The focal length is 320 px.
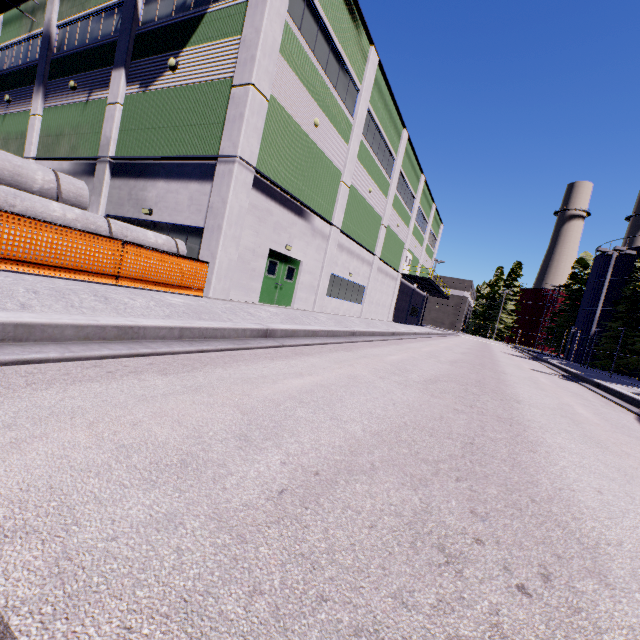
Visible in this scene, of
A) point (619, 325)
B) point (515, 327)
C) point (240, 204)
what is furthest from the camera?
point (515, 327)

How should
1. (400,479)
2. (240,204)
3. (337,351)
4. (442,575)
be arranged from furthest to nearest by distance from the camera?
1. (240,204)
2. (337,351)
3. (400,479)
4. (442,575)

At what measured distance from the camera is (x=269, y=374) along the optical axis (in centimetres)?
390

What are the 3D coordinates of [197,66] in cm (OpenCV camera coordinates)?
(-484, -1002, 1265)

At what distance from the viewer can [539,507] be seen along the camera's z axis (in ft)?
7.04

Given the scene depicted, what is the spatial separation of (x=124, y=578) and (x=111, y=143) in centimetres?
1877

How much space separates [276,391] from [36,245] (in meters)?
7.34

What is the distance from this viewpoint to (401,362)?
7328mm

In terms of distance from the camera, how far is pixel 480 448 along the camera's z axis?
2994 mm

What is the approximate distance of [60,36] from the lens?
1812cm

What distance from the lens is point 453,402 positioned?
4.57m

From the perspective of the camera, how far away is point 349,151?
18.0 meters

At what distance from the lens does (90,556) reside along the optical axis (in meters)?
1.11

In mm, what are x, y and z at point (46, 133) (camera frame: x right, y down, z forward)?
(-15531, -10591, 18172)

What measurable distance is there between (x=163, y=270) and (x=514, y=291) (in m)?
72.5

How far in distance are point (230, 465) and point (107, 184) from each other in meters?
17.8

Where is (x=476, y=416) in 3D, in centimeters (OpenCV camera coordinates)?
(200, 123, 409)

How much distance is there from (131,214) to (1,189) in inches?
280

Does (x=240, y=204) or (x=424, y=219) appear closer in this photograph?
(x=240, y=204)

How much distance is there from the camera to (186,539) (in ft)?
4.17

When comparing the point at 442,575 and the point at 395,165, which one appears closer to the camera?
the point at 442,575

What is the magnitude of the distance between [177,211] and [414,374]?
1145cm

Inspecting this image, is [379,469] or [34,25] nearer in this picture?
[379,469]
